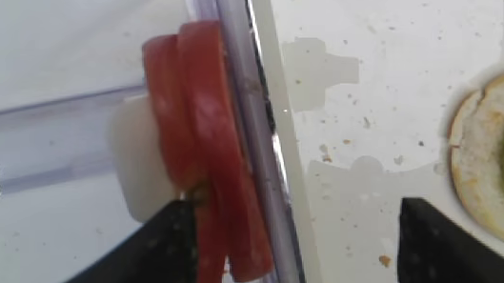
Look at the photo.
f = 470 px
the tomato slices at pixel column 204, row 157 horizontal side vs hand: left
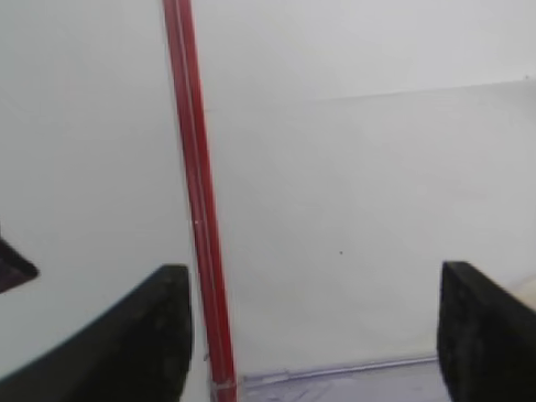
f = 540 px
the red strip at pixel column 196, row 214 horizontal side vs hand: left
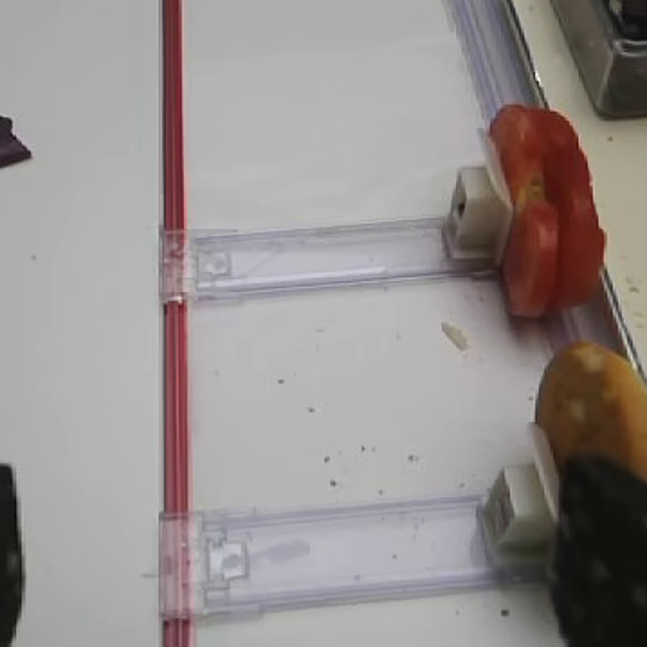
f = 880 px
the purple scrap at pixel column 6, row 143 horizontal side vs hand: left
